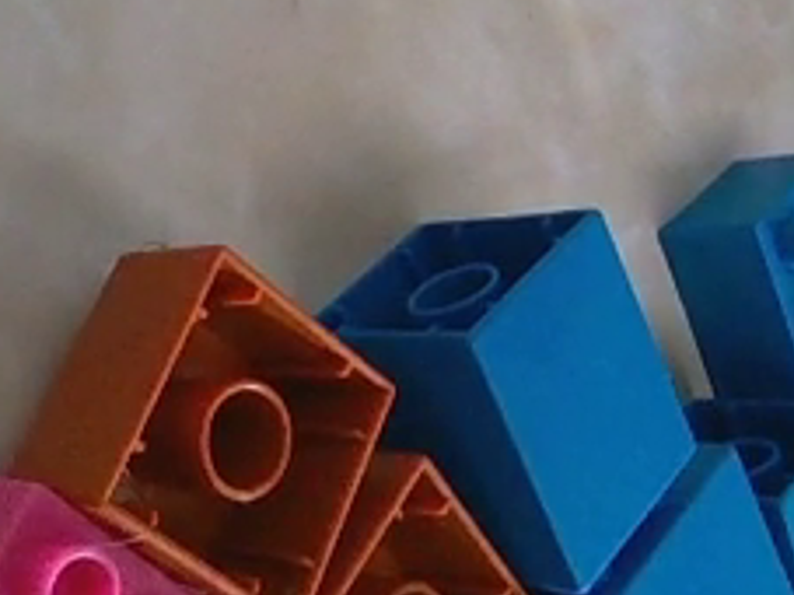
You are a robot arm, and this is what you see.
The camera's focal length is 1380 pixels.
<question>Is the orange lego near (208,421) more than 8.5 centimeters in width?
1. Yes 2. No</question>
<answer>2. No</answer>
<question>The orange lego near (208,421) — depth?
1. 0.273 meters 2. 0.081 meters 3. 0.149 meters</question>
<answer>3. 0.149 meters</answer>
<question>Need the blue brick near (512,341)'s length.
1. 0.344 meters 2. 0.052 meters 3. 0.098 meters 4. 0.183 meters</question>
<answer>2. 0.052 meters</answer>
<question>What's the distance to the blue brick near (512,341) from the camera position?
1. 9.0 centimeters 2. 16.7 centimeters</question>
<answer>2. 16.7 centimeters</answer>
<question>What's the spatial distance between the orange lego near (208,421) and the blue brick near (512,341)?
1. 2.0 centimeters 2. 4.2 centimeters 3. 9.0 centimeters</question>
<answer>2. 4.2 centimeters</answer>
